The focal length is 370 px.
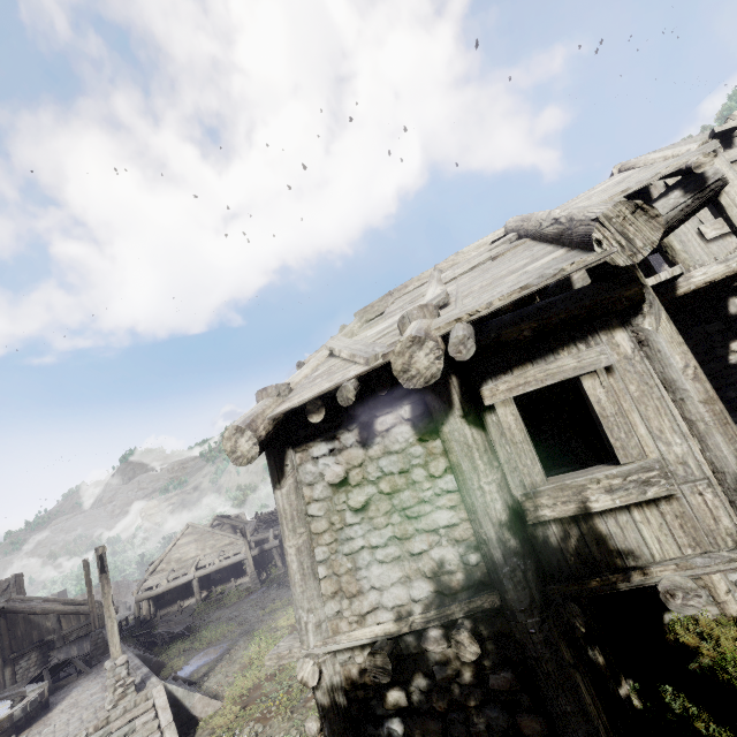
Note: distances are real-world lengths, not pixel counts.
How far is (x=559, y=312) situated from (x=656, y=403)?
1.28 m

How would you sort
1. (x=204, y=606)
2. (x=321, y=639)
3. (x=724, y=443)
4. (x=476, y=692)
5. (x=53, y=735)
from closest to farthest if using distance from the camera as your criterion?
(x=724, y=443) → (x=476, y=692) → (x=321, y=639) → (x=53, y=735) → (x=204, y=606)

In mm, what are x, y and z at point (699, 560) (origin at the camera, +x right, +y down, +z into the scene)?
(2943, 1704, 3275)

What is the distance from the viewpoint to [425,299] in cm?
607

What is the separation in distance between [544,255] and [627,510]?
3037 millimetres

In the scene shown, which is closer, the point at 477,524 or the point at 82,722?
the point at 477,524

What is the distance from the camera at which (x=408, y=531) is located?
440 centimetres

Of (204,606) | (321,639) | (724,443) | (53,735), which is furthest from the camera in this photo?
(204,606)

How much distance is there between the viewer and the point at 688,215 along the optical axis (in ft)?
18.6

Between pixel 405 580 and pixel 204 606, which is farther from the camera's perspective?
pixel 204 606

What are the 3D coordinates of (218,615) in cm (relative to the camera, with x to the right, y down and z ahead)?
(-997, 1639, 2445)

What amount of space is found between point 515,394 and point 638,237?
1.85m

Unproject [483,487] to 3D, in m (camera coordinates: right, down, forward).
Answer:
(1.23, 1.28, 3.97)

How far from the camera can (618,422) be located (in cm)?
372

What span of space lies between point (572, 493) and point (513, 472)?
601 millimetres

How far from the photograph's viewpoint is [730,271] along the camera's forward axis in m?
5.37

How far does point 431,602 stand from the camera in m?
4.15

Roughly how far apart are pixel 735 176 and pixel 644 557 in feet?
19.0

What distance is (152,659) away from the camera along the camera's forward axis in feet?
58.2

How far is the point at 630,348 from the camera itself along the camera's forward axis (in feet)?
12.4

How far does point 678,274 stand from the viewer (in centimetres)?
534

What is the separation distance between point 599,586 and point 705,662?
15.7 ft

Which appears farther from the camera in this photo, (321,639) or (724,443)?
(321,639)
